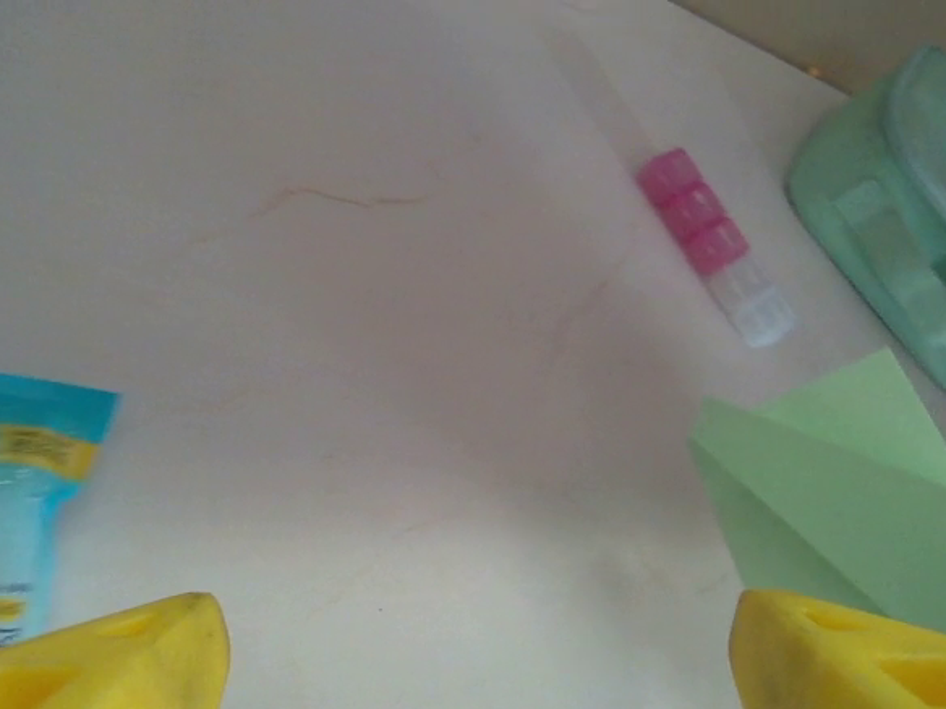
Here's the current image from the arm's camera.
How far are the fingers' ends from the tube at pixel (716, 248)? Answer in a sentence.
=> The tube at pixel (716, 248) sits 15.1 inches from the gripper's fingertips.
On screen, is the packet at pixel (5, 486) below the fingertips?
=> No.
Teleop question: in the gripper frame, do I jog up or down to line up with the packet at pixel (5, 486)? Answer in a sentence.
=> In the gripper's own frame, pointing straight at the packet at pixel (5, 486) requires the gripper to move down.
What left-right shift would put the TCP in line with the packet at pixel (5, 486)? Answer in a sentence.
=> The side offset from the fingertips to the packet at pixel (5, 486) works out to 5.6 inches left.
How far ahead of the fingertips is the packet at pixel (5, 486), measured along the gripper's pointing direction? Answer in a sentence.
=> The approach depth from the fingertips to the packet at pixel (5, 486) is about 3.5 inches.
